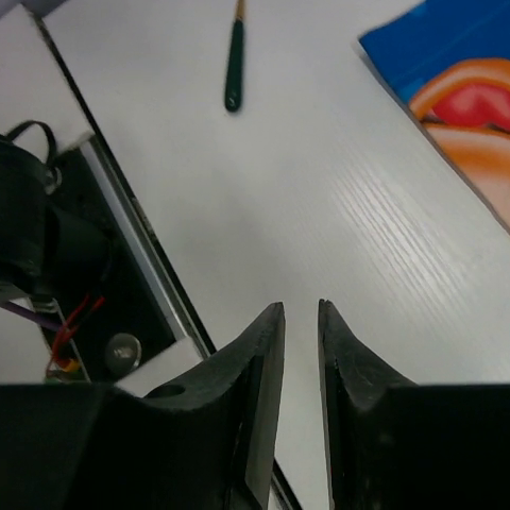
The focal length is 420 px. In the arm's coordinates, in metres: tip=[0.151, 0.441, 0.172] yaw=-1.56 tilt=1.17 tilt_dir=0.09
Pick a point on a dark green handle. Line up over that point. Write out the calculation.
Dark green handle: pixel (234, 74)
Going straight down, the gripper lands at: (351, 345)
Offset right in the image ~ -0.085 m
Offset up in the image ~ 0.218 m
Image right, in the arm's axes = (cos(yaw), sin(yaw)) = (cos(-1.56), sin(-1.56)) = (0.011, -1.000)
Image up, in the arm's axes = (-sin(yaw), cos(yaw)) = (1.000, 0.011)
Move = offset right * image right + offset up * image up = -0.085 * (0.011, -1.000) + 0.218 * (1.000, 0.011) = (0.217, 0.087) m
Goal = tip + move = (0.151, 0.441) + (0.217, 0.087) = (0.368, 0.528) m
Distance to move = sqrt(0.217**2 + 0.087**2) = 0.234 m
Lined up before moving (within 0.02 m)? 0.234 >= 0.02, so no
